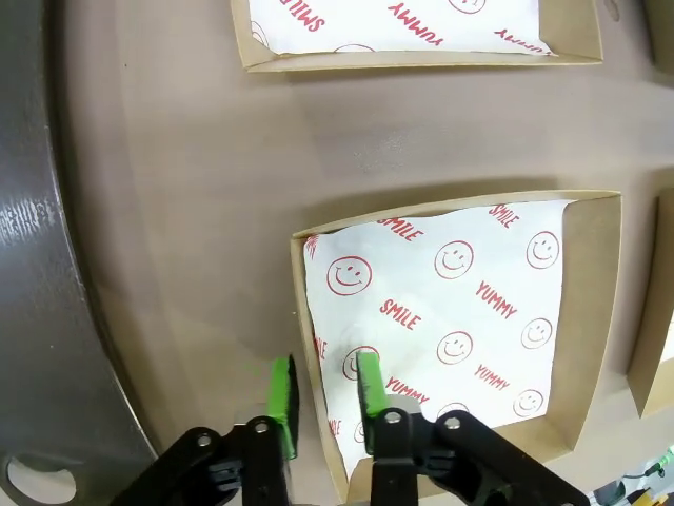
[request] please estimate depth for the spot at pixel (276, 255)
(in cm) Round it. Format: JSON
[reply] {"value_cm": 16}
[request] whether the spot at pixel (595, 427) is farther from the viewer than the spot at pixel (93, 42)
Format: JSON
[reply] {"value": true}
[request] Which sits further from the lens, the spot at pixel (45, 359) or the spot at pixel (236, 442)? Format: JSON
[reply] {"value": "spot at pixel (45, 359)"}
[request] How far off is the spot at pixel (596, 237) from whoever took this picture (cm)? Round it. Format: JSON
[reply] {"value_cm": 14}
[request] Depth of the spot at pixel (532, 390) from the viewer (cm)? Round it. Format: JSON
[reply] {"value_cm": 18}
